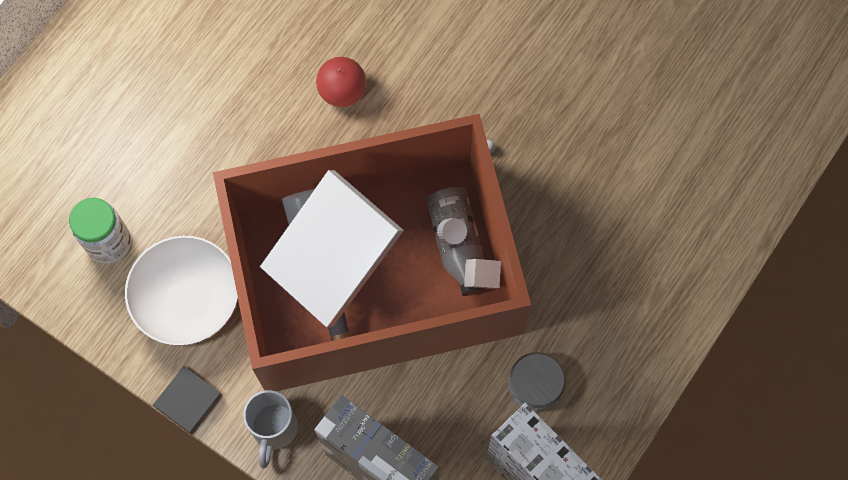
Question: Tell me the distance from the viewpoint to the box at (331,248).
A) 6.4 ft
B) 4.4 ft
Answer: A) 6.4 ft

Question: i need the depth for the bottle at (465,249)
A) 2.8 ft
B) 6.8 ft
C) 4.4 ft
D) 10.5 ft
Answer: B) 6.8 ft

Question: I need to know which is nearer the camera, the spot at (218,462) or the spot at (360,332).
A) the spot at (360,332)
B) the spot at (218,462)
Answer: A) the spot at (360,332)

Question: Estimate the distance that separates the mug at (270,422) and the box at (331,248).
A) 1.7 ft
B) 2.8 ft
C) 4.9 ft
D) 1.0 ft
Answer: D) 1.0 ft

